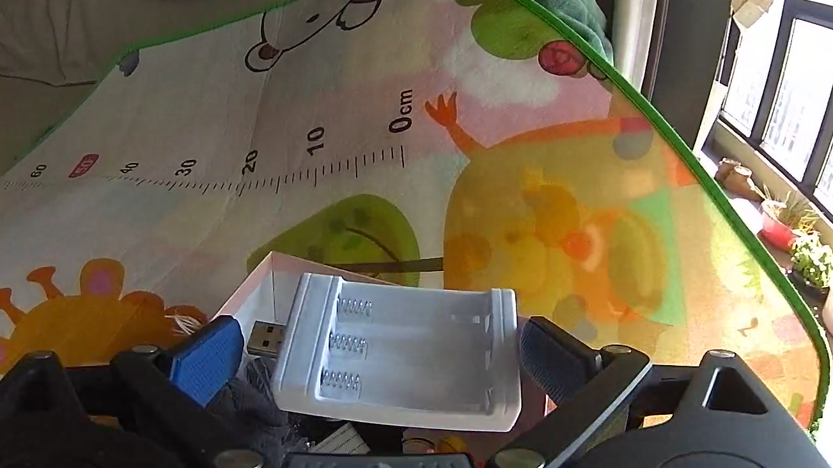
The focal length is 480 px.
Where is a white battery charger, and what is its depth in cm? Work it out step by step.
Position in the image: (424, 358)
Endpoints: (280, 343), (518, 362)
Apparent size = sqrt((518 - 280)^2 + (362 - 343)^2) = 239 px
Actual size ≈ 6.3 cm
Depth = focal length * actual size / apparent size = 480 * 6.3 / 239 = 12.7 cm
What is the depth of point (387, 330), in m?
0.130
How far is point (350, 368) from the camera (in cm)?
12.2
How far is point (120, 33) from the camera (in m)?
1.064
